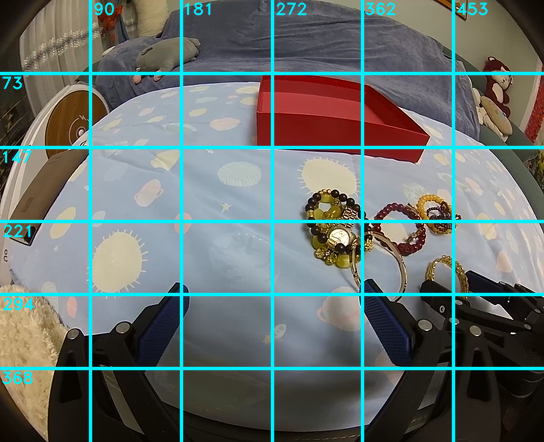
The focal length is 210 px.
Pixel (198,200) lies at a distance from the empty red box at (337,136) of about 174 millimeters.
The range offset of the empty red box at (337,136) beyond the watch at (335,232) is 69 millimeters.
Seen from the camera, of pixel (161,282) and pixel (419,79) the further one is pixel (419,79).
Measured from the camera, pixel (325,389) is 96 millimeters away.
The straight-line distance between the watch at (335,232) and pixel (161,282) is 140 millimeters.
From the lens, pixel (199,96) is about 391 millimeters away.
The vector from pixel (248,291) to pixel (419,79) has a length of 1483 millimeters.
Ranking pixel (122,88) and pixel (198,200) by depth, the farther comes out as pixel (122,88).
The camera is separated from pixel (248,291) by 138 millimeters.
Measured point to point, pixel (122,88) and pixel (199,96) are 819 millimeters apart.
